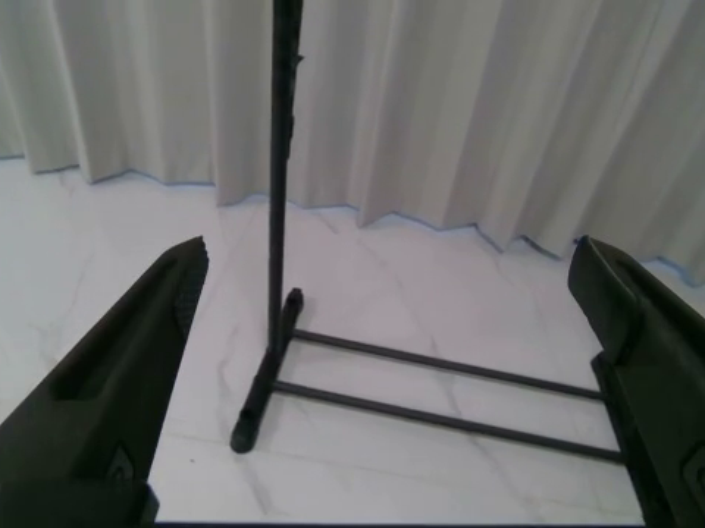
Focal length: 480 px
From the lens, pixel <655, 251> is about 144 centimetres away.
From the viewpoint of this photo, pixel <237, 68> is 121 centimetres away.
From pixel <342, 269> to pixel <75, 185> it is 82 centimetres.
